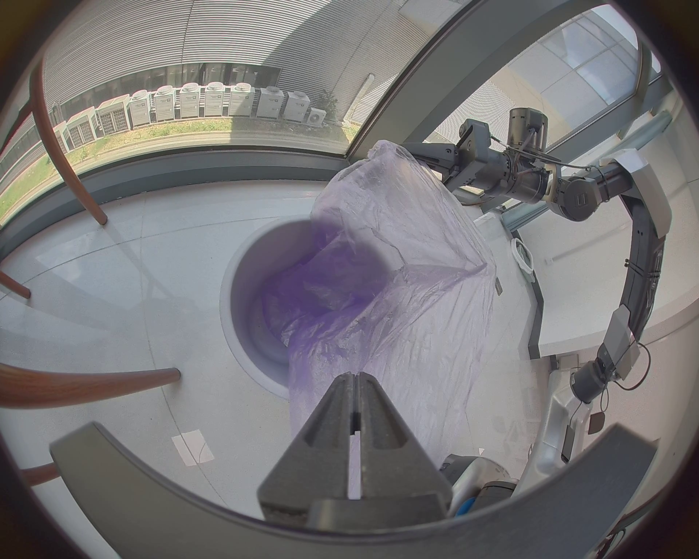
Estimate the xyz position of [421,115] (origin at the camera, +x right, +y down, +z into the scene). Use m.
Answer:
(0.179, -0.409, 0.360)

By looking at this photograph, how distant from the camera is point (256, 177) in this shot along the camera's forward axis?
1.520 feet

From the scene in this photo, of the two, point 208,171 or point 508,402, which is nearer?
point 208,171

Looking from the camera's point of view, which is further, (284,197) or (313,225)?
(284,197)

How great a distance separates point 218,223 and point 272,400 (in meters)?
0.418

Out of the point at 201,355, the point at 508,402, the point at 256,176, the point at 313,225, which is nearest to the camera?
the point at 313,225

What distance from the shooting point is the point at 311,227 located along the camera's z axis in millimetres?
243

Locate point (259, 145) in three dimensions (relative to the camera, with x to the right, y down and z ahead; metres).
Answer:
(-0.262, -0.392, 0.446)

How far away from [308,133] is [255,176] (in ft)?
0.678

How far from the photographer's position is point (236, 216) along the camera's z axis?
1.364 feet

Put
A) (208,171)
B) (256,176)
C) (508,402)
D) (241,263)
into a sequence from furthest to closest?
(508,402), (256,176), (208,171), (241,263)

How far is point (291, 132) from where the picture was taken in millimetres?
452

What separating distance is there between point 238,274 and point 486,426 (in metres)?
1.133

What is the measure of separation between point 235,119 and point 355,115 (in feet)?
1.122

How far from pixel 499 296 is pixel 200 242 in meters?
1.531

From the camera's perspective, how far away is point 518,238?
6.325 feet

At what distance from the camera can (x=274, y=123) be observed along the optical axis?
1.321ft

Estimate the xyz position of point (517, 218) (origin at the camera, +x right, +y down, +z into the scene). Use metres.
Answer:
(1.900, -0.694, 1.649)

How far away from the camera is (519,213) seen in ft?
5.276

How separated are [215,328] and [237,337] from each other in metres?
0.245

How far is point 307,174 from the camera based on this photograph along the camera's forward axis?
53.9 centimetres

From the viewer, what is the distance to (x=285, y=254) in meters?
0.270
